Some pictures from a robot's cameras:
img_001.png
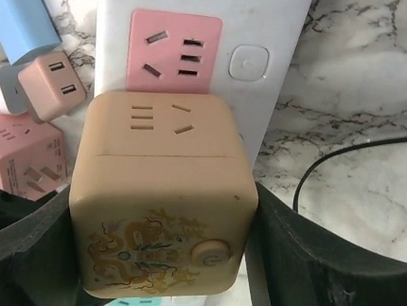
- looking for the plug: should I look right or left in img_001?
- left
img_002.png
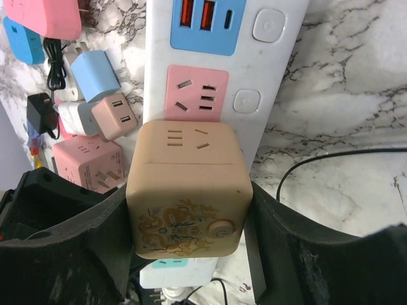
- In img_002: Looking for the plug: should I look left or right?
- left
